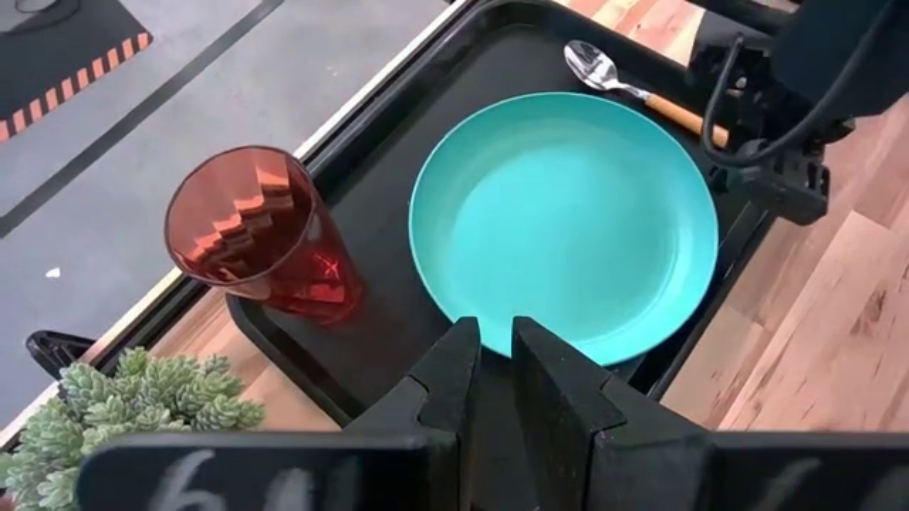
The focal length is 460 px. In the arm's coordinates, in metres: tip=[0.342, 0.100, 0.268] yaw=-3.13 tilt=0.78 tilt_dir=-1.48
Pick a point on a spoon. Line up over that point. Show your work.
Spoon: at (611, 78)
Where the gripper would land: (499, 428)
Error right in the picture ≈ 0.126 m
Error up in the picture ≈ 0.332 m
Picture right, in the arm's axes = (cos(yaw), sin(yaw)) = (cos(-3.13), sin(-3.13)) = (-1.000, -0.012)
Picture up, in the arm's axes = (-sin(yaw), cos(yaw)) = (0.012, -1.000)
Move = error right × picture right + error up × picture up = 0.126 × (-1.000, -0.012) + 0.332 × (0.012, -1.000) = (-0.122, -0.334) m
Target = tip + move = (0.342, 0.100) + (-0.122, -0.334) = (0.220, -0.234) m
Length of the move = √((-0.122)² + (-0.334)²) = 0.356 m
Already lined up (within 0.02 m)? 0.356 ≥ 0.02, so no
